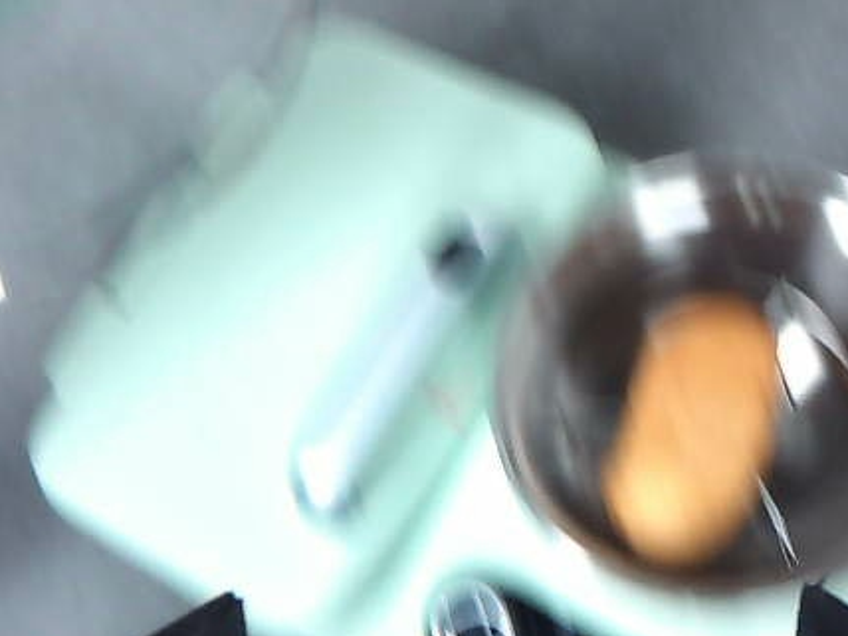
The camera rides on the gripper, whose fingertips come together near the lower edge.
Is the potato at (694,423) left or right of the robot hand? Tell me briefly. -> My answer: right.
what's the forward distance to the potato at (694,423) from the fingertips along the gripper's pointing direction
A rough figure will do. Tell me briefly. -> Still 17 cm.
